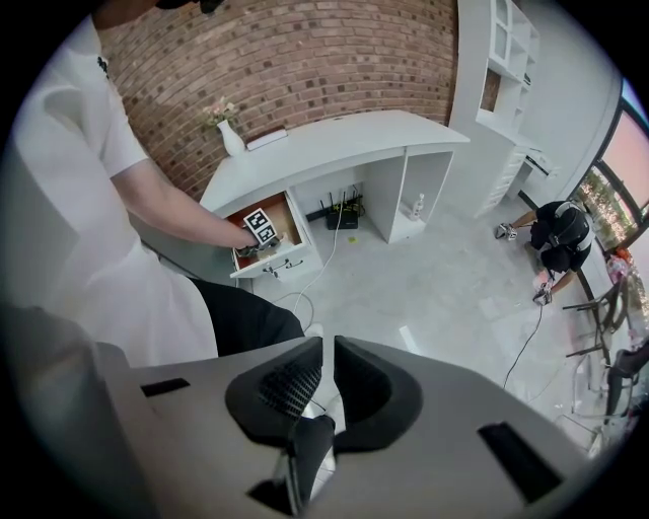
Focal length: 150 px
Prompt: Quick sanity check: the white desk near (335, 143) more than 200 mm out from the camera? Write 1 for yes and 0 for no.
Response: 1

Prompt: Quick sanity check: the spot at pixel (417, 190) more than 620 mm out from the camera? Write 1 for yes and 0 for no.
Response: 1

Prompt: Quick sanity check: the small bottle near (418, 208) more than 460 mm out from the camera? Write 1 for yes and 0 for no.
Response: 1

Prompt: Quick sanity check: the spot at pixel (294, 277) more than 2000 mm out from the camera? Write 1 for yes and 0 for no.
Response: 0

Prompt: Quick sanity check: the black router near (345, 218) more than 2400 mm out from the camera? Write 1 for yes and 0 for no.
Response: 0

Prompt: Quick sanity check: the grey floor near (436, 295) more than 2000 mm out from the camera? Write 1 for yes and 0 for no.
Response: 0

